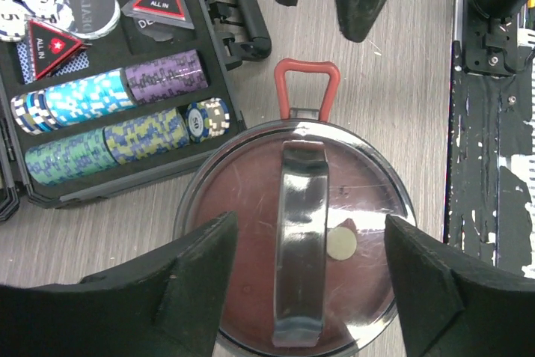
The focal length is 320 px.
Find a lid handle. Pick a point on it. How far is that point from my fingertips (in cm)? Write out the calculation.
Where the fingertips would meet: pixel (310, 220), depth ~ 14.9 cm
Lid handle: pixel (303, 201), depth ~ 15.2 cm
Forward = object depth - fingertip depth = 15.2 - 14.9 = 0.3 cm
Right of the fingertips ~ -0.3 cm
Down from the fingertips ~ -0.8 cm
Straight-line distance = sqrt(forward**2 + right**2 + down**2) = sqrt(0.3**2 + (-0.3)**2 + (-0.8)**2) = 0.9 cm
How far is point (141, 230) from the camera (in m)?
0.348
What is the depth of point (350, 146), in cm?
20.1
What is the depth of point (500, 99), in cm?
40.9
